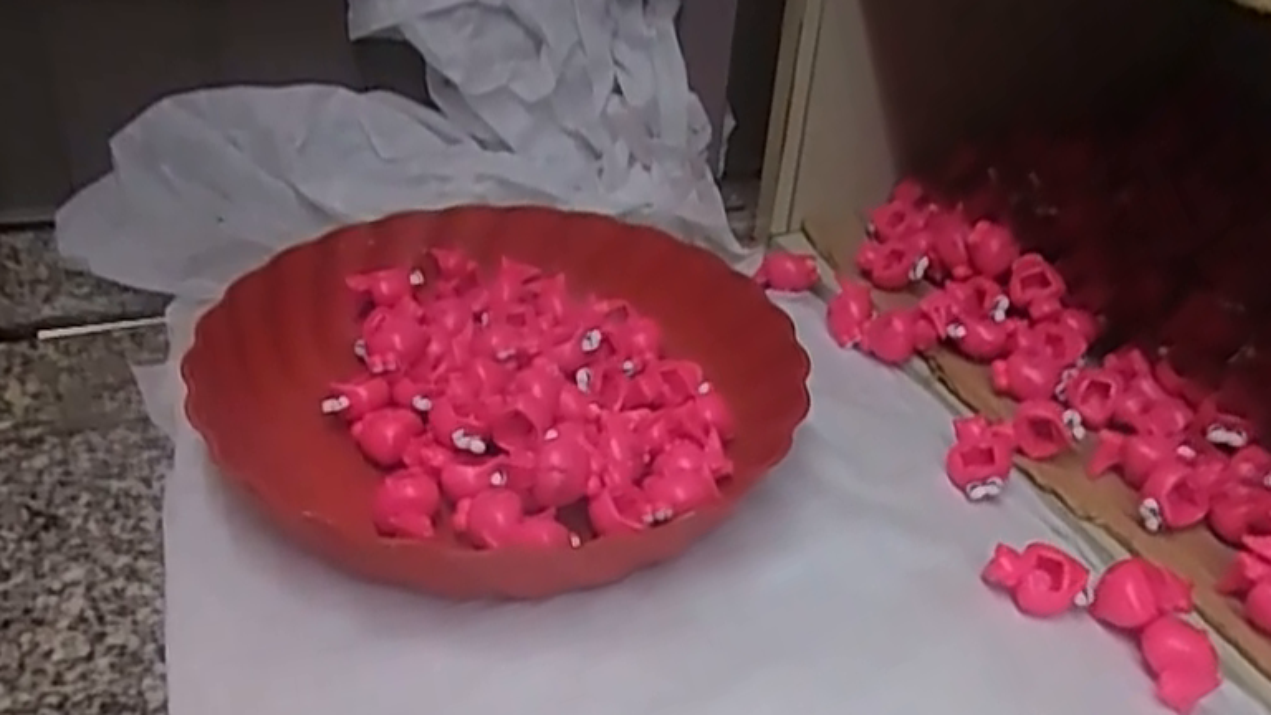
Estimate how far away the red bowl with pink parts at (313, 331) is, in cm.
48.1
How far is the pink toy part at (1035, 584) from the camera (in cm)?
40.5
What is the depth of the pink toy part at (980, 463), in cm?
46.4
